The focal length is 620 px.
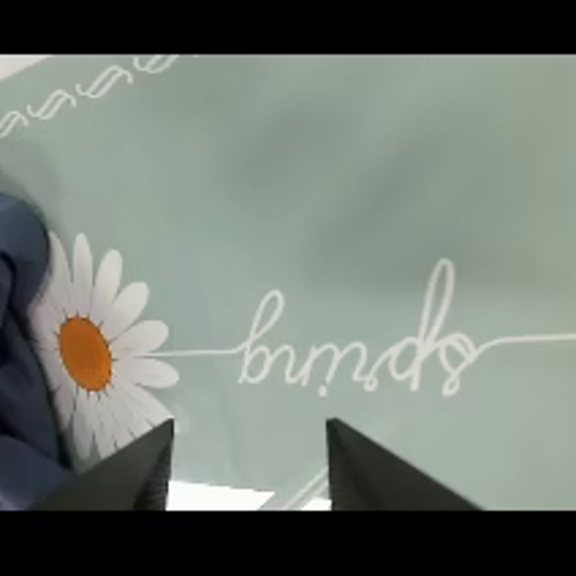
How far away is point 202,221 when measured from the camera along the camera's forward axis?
25.3 centimetres

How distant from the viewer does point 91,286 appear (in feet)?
0.979

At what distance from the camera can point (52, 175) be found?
0.293m

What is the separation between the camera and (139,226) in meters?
0.271

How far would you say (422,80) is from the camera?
19.7 centimetres

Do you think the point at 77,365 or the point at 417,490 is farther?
the point at 77,365

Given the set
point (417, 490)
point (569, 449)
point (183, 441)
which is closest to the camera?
point (417, 490)

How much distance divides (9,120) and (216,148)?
0.125 meters

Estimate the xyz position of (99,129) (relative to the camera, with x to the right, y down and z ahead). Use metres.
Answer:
(-0.082, -0.069, 0.269)

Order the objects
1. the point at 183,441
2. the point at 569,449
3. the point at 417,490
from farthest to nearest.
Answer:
the point at 183,441
the point at 569,449
the point at 417,490

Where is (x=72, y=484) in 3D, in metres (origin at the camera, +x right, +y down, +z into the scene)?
(-0.049, 0.045, 0.138)

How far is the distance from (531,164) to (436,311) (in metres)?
0.053

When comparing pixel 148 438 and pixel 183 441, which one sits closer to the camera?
pixel 148 438

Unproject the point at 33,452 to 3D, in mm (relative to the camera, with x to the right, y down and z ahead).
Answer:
(-139, 90, 330)

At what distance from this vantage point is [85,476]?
0.143m

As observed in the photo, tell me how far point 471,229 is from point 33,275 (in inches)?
8.61

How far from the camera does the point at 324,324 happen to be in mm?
233

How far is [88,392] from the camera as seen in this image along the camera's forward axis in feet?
1.049

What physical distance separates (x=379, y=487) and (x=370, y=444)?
2.8 centimetres

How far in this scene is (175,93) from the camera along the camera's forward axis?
244mm

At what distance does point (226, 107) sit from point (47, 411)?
0.671 feet

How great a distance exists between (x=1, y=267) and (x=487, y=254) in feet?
0.760

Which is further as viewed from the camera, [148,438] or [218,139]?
[218,139]
